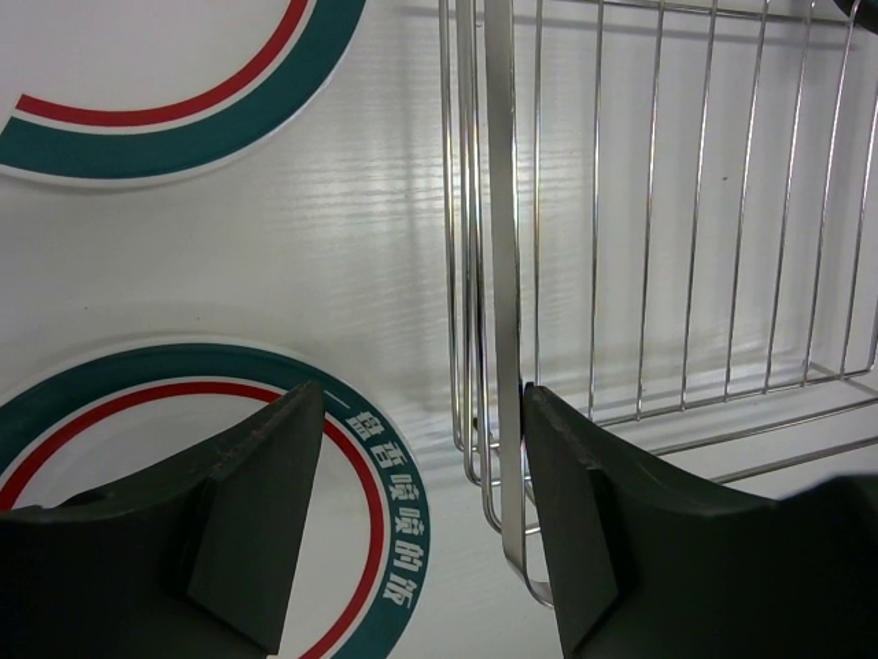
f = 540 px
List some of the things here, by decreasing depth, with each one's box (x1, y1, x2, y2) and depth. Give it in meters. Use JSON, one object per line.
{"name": "metal wire basket", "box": [439, 0, 878, 604], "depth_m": 0.282}
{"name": "green rimmed white plate", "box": [0, 342, 429, 659], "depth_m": 0.261}
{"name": "green rimmed white plate", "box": [0, 0, 365, 187], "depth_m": 0.191}

